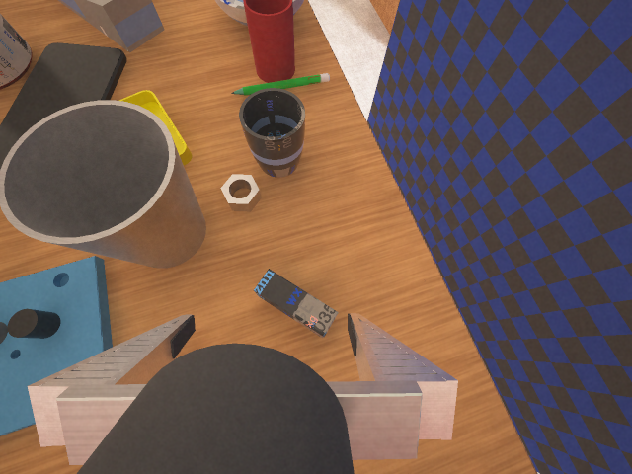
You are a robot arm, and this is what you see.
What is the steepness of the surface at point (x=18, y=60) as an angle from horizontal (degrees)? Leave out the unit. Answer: 90
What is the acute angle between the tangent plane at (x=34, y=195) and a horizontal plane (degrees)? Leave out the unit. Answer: 82
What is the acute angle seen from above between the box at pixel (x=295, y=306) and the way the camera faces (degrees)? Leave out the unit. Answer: 63
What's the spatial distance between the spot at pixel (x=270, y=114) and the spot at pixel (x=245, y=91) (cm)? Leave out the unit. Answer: 6.5
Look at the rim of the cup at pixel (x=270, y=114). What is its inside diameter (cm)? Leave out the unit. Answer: 4.0
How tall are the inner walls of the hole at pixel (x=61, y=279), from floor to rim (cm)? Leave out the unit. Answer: 0.6
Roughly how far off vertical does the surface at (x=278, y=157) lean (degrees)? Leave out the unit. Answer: 4
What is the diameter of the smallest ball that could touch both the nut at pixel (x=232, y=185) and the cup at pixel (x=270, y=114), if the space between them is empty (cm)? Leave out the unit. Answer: 1.1
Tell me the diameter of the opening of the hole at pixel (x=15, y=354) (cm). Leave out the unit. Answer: 0.6
